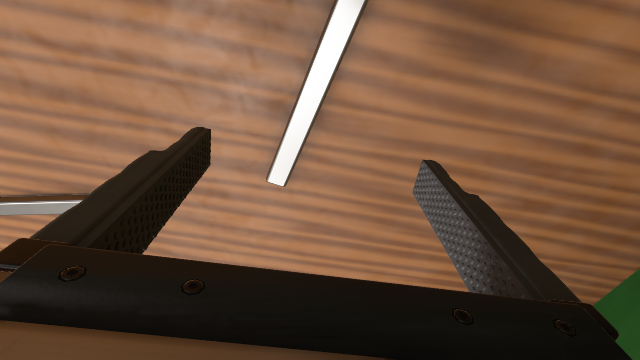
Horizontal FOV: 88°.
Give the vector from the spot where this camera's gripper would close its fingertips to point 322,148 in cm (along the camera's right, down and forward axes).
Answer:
(0.5, -2.2, 14.3)

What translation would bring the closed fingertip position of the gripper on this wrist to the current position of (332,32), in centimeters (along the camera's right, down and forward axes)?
(1.2, -10.6, 5.7)

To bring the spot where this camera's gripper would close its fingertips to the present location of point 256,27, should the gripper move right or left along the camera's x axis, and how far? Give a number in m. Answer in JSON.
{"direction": "left", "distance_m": 0.050}

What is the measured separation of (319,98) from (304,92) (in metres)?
0.015

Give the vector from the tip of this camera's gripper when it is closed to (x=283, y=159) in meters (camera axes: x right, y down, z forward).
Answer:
(-0.035, -0.010, 0.138)

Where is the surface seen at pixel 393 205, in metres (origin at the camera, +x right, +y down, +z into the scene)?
(0.088, 0.030, 0.400)

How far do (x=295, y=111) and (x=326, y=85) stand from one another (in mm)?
39

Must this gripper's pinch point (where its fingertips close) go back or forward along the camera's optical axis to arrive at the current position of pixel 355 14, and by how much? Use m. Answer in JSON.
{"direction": "forward", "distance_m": 0.049}

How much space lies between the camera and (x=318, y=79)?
0.953 feet

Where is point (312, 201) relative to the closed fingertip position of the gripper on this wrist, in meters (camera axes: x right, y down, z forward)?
(-0.007, 0.037, 0.191)

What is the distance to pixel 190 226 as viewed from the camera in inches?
17.08

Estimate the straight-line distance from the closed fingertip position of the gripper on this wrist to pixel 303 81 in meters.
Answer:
0.117

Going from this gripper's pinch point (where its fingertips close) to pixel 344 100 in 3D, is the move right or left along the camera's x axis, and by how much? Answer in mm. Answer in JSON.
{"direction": "right", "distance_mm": 25}

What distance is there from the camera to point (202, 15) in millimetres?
271

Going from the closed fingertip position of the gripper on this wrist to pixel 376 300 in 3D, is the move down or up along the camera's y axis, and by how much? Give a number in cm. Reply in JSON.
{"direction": "down", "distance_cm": 3.8}

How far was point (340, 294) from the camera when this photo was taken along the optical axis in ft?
0.243

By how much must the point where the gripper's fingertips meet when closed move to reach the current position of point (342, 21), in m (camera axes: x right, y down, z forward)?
(0.020, -0.112, 0.052)

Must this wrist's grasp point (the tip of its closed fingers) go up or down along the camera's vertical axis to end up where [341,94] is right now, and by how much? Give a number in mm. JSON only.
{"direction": "up", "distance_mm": 69}

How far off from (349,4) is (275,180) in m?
0.188

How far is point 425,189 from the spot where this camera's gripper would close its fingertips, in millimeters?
67
